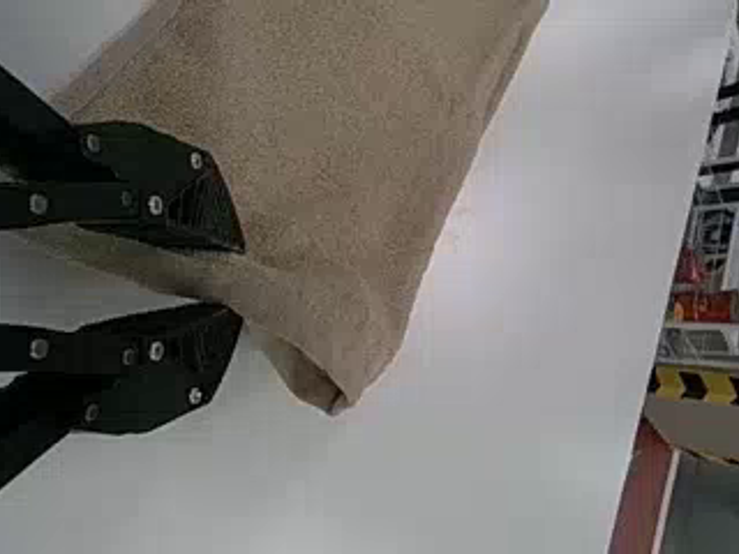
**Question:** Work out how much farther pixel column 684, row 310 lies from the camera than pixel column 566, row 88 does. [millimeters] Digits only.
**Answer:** 1118

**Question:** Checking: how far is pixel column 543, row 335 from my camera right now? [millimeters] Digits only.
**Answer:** 421

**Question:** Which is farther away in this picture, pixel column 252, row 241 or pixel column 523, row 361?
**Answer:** pixel column 523, row 361

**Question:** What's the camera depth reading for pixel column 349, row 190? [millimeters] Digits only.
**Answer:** 291

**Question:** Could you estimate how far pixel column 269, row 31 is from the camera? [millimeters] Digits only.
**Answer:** 269

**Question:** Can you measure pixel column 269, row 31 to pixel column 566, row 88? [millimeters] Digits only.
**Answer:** 311

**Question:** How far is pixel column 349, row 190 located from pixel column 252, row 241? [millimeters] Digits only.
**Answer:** 67

